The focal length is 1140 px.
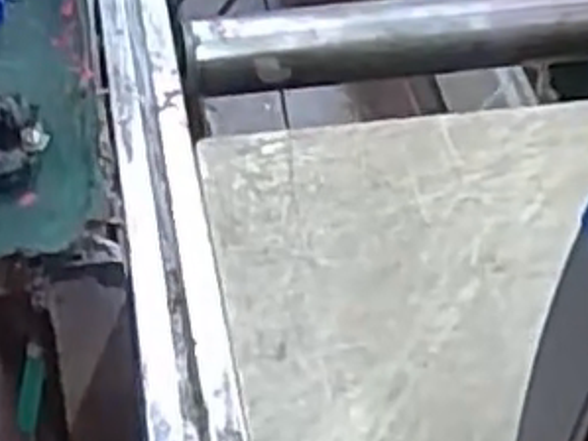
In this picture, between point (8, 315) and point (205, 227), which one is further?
point (8, 315)

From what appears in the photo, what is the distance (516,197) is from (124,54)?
0.230 meters

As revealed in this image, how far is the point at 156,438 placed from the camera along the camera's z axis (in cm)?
48.2

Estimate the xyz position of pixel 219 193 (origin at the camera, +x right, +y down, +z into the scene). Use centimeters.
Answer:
(-3.8, -1.3, 57.8)

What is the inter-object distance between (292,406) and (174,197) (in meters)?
0.134

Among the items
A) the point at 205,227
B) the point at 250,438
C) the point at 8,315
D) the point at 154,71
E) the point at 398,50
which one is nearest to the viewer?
the point at 250,438

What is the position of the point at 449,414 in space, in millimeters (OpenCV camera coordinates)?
(65, 82, 502)

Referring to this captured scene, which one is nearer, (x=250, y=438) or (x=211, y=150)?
(x=250, y=438)

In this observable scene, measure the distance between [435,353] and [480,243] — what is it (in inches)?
2.78

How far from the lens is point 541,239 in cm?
56.9

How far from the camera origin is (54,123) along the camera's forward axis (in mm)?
557

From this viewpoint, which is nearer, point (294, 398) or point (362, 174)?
point (294, 398)

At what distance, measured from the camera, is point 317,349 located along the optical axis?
51.9 centimetres

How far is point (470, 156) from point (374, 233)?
2.93 inches

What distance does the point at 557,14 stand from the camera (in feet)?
2.363

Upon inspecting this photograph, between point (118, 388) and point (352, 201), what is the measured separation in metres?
0.164

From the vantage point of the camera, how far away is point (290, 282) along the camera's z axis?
54.2 centimetres

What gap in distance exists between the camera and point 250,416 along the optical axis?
1.622 feet

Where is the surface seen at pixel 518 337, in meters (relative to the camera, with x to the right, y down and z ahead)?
(0.099, 0.052, 0.531)

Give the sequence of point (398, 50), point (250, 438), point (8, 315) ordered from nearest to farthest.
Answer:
point (250, 438)
point (398, 50)
point (8, 315)

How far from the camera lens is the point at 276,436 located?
1.602ft

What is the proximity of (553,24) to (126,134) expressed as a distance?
0.287 m

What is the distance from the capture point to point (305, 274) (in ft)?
1.793
